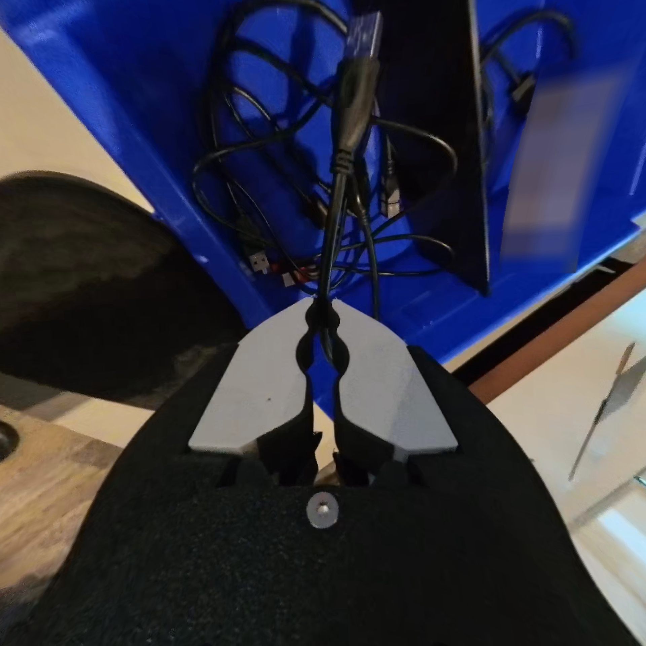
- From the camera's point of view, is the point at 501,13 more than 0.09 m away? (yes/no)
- yes
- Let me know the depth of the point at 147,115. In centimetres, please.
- 13.9 cm
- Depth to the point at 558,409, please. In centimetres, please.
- 48.7 cm
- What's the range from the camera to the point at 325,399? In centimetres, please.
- 18.5 cm
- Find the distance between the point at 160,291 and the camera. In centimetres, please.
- 16.9 cm
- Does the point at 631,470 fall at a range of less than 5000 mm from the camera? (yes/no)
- yes
